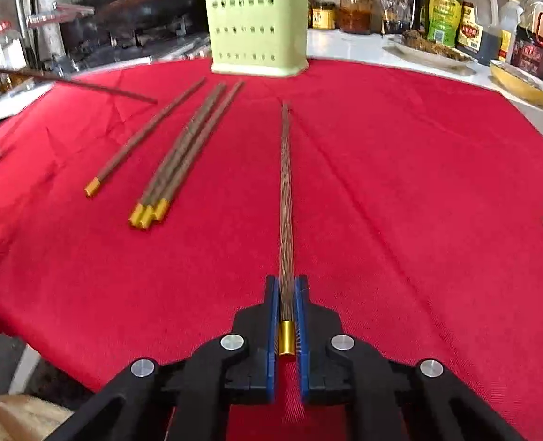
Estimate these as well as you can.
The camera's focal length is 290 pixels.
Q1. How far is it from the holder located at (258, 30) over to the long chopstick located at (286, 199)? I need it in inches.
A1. About 11.2in.

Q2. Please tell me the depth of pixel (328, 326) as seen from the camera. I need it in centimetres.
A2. About 8.3cm.

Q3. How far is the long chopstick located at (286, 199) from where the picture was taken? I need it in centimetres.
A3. About 17.8cm.

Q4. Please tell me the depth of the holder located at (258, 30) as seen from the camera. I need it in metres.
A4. About 0.326m.

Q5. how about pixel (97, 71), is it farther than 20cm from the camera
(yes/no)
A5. Yes.

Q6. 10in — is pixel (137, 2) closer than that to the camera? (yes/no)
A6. No.

